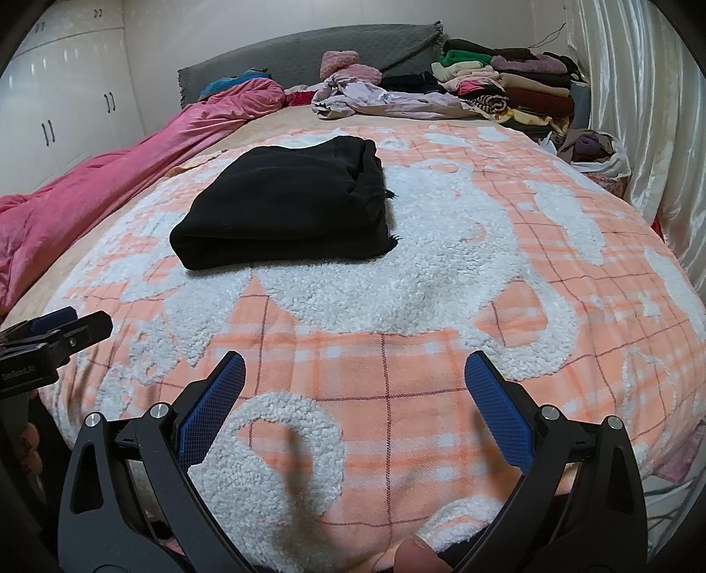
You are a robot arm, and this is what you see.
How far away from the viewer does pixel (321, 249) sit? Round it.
22 centimeters
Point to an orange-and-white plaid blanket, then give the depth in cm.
(441, 273), 19 centimeters
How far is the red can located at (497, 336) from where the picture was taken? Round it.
Red can not found
